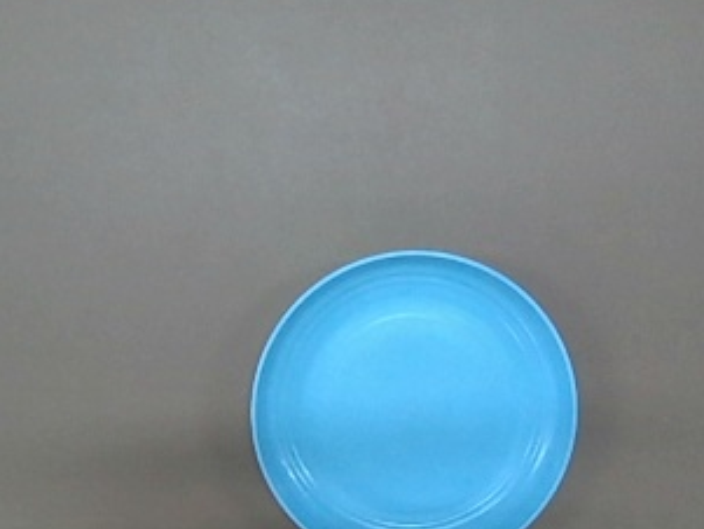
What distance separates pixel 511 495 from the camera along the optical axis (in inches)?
21.92

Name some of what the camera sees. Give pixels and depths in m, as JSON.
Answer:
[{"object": "blue plate", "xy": [415, 413], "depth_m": 0.562}]

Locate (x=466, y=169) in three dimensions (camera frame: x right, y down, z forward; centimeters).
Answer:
(7.0, -5.8, 56.4)

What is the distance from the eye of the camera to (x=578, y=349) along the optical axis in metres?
0.57

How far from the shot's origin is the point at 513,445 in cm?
56.2

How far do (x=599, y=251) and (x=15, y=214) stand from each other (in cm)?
36.3

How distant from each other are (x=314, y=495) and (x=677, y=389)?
23.8 cm

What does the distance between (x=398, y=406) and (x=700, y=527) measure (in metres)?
0.21

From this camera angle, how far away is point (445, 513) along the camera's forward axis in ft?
1.84

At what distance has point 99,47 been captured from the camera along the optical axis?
0.56 metres

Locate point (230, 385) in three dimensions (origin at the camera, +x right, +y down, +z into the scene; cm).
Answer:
(-7.7, 7.6, 56.6)

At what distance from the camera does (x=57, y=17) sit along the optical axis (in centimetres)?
55.5

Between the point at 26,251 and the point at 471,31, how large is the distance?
0.30 metres

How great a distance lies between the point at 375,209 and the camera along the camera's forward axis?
564mm

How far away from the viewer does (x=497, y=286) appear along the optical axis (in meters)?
0.55
